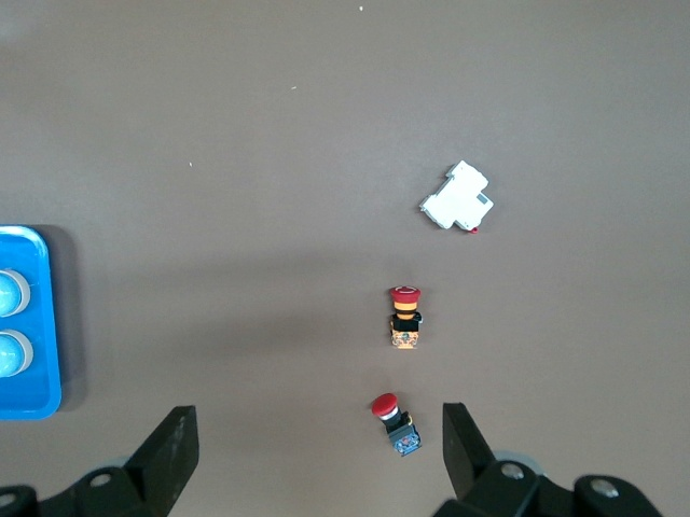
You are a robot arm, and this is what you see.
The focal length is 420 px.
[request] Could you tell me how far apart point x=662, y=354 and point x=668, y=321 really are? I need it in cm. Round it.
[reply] 5
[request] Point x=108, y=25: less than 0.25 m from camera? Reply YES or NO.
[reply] NO
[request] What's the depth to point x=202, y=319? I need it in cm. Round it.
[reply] 57
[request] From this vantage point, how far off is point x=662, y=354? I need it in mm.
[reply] 564
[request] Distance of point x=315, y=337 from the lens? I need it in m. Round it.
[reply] 0.57
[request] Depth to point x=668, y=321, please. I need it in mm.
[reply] 558
